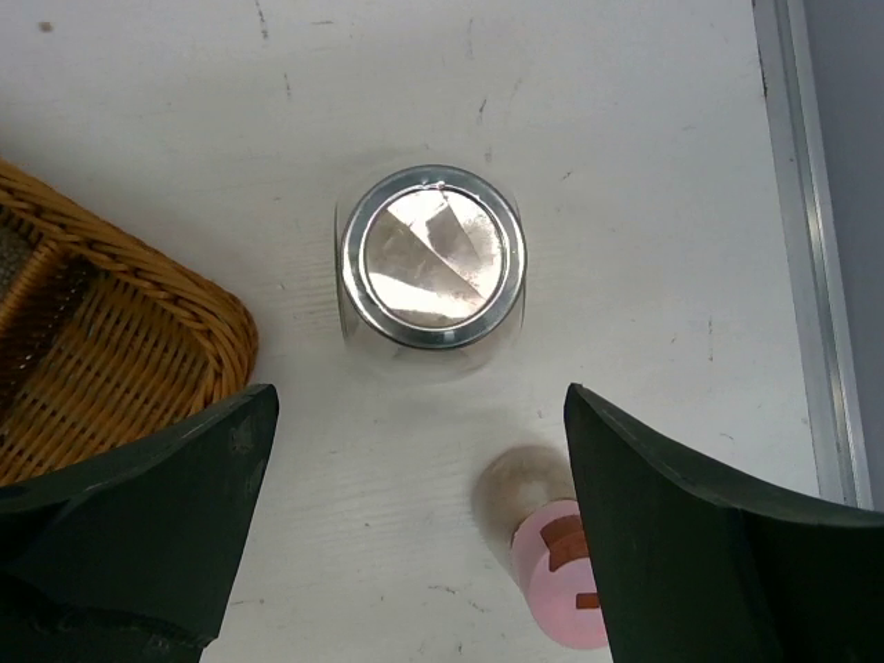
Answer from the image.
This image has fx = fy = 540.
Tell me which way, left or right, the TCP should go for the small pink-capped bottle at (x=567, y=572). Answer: right
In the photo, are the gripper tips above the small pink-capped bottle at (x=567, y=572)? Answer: yes
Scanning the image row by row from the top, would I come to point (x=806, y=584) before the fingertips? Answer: no
